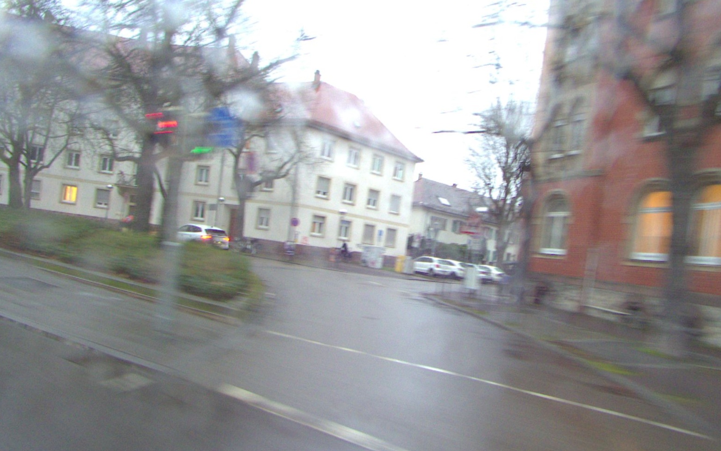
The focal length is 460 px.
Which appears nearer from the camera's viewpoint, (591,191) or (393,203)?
(591,191)

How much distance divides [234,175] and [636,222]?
32.1 metres

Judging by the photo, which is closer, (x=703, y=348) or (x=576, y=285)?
(x=703, y=348)

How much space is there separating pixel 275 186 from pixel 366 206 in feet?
26.4

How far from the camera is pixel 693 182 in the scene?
9135 millimetres

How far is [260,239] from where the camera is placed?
125 feet

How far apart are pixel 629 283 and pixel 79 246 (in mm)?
17178

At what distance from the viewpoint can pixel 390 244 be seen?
42899mm

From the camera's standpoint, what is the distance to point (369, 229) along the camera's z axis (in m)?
41.3

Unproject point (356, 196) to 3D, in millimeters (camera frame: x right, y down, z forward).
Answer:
(-285, -2368, 39985)

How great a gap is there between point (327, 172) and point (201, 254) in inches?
962

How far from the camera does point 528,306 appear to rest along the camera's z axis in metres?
18.4

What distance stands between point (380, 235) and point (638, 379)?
99.8ft

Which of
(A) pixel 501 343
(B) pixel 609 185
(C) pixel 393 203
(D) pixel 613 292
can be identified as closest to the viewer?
(A) pixel 501 343

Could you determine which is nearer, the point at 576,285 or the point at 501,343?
the point at 501,343

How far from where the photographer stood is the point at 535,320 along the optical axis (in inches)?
534

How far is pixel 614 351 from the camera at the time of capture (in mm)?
9225

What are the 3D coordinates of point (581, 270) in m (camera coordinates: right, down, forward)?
(8.43, 1.63, 17.00)

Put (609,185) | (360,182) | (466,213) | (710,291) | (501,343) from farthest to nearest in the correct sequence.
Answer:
1. (466,213)
2. (360,182)
3. (609,185)
4. (710,291)
5. (501,343)

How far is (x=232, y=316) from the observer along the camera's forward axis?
26.6 feet

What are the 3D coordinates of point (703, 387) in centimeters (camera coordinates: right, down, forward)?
(538, 243, 678)

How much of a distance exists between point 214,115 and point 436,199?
49.1 metres

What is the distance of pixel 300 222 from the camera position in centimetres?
3661
